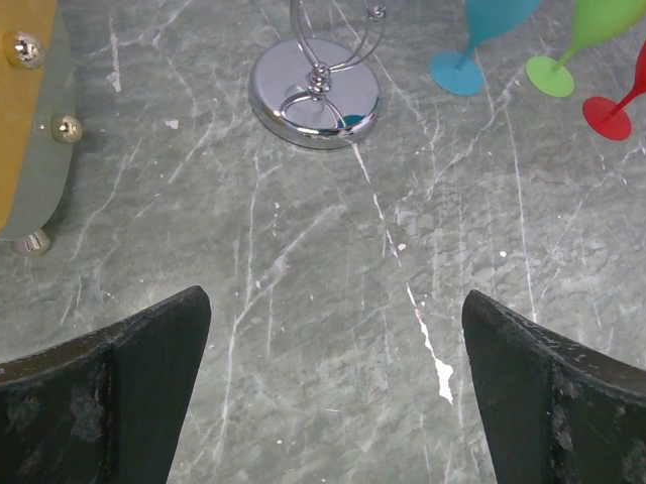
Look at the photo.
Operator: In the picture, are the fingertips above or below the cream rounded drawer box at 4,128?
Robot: Below
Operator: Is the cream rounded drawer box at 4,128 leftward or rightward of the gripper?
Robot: Left
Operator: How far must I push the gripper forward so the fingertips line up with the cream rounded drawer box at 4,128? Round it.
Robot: 5 in
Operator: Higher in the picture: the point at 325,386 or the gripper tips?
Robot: The gripper tips
